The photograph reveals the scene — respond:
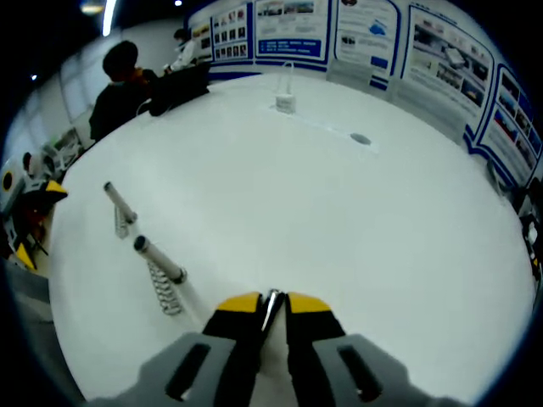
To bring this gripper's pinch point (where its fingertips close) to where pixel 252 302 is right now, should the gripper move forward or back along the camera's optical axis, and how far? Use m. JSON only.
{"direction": "back", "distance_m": 0.032}

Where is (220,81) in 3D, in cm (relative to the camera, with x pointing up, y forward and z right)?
(256.2, 278.2, -108.2)

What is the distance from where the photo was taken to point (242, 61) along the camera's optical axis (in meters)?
2.13

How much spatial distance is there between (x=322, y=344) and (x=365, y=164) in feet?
0.78

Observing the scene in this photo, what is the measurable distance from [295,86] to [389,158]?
19.66 inches

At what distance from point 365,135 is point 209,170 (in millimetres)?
288

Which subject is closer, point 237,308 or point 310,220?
point 237,308

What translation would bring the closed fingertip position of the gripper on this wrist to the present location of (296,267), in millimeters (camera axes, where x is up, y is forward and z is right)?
(16, 11, 14)

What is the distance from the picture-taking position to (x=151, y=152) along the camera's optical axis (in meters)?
0.26

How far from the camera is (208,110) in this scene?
1.214ft

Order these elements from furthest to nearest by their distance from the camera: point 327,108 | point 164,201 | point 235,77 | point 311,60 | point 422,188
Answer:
point 235,77
point 311,60
point 327,108
point 422,188
point 164,201

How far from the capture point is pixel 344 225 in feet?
0.53

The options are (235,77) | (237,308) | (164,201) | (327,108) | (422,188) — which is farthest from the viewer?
(235,77)

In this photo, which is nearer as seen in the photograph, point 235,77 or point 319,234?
point 319,234

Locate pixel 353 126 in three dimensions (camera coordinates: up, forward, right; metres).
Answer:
(0.172, 0.315, 0.163)

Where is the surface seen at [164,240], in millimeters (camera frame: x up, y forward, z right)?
(-30, 148, -107)

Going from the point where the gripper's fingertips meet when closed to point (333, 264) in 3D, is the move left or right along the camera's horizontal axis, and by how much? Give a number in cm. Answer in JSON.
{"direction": "right", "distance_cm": 4.4}

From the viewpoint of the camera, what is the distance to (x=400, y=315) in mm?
102

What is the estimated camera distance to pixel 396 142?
0.961 ft

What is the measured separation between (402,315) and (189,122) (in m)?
0.46

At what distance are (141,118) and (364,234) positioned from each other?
0.69 metres

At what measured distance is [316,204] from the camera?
178mm

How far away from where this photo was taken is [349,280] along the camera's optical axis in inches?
5.04

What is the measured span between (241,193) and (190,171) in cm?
8.6

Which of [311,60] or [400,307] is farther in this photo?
[311,60]

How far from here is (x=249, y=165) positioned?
0.22m

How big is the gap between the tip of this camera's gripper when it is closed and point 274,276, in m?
0.01
